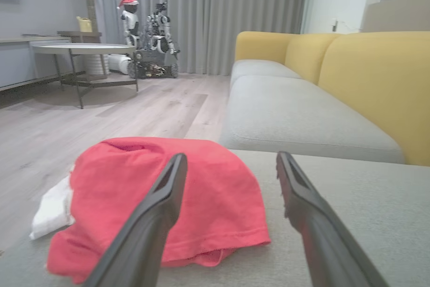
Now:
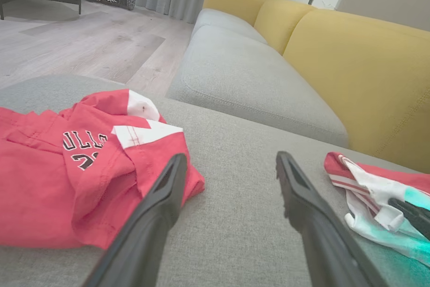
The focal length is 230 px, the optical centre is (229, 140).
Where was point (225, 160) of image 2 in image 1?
[278, 192]
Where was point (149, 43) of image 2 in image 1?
[195, 102]
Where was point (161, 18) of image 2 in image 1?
[201, 78]
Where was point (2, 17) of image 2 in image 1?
[81, 107]
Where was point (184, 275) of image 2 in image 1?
[260, 282]
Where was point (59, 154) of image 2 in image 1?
hidden
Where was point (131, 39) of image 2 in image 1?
[180, 102]
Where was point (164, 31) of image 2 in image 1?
[206, 88]
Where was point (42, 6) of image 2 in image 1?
[109, 92]
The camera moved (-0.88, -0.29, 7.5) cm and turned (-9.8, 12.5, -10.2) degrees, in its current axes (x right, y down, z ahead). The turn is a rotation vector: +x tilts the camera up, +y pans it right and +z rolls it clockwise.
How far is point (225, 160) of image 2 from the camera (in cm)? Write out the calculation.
Same point in image 1: (278, 192)
Lens distortion: small
Without the rotation = (278, 192) rotated by (9.8, -12.5, 10.2) degrees = (221, 154)
Disparity in y = 154 - 160 = -6 px, too small to triangulate
Depth by eye ≈ 30.2 cm
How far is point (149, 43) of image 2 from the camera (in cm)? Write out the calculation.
Same point in image 1: (195, 102)
Lens distortion: small
Without the rotation = (195, 102) rotated by (9.8, -12.5, 10.2) degrees = (150, 46)
Disparity in y = 46 - 43 = 3 px, too small to triangulate
Depth by eye ≈ 190.5 cm
